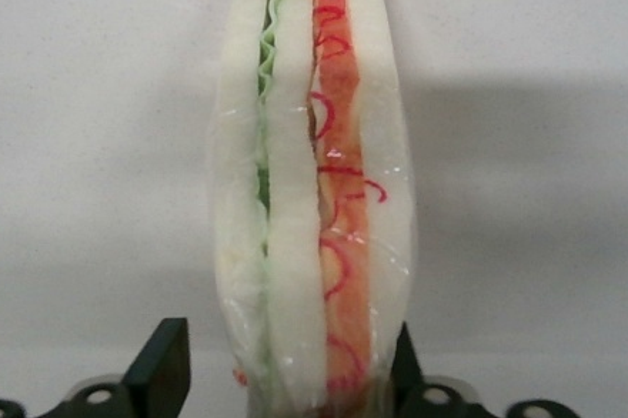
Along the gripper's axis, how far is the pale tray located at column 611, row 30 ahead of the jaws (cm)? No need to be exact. Approximately 4 cm.
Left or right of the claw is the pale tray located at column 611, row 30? Pretty sure it's right.
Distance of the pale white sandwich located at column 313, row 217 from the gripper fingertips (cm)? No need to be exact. roughly 5 cm
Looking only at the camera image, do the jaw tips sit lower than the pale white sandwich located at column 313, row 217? Yes.
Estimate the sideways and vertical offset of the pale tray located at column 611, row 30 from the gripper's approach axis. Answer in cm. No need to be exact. Go 11 cm to the right and 9 cm up.
